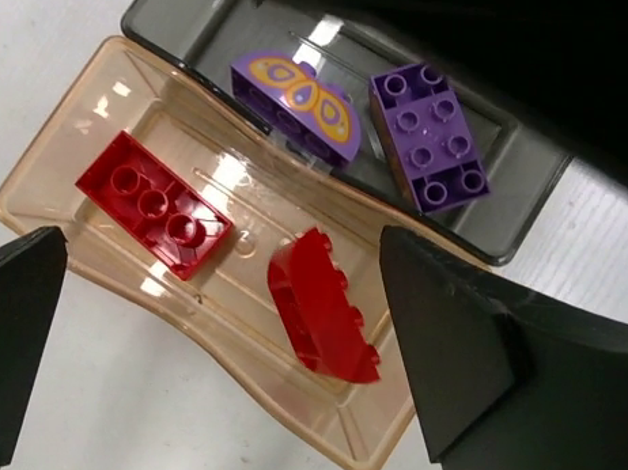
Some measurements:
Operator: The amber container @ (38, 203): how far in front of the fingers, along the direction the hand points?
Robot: Approximately 4.1 cm.
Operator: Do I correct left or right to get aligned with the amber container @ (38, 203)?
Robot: Left.
